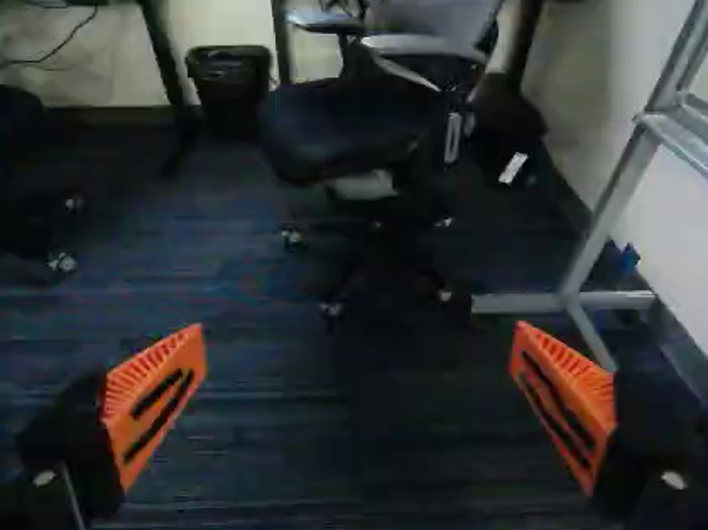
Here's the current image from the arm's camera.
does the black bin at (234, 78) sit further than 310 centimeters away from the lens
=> no
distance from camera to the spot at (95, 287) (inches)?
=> 51.5 inches
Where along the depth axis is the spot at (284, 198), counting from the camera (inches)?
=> 66.1 inches
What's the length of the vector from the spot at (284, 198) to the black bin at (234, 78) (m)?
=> 0.650 meters
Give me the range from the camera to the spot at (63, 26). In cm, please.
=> 181.9 centimeters
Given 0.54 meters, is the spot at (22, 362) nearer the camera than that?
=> no
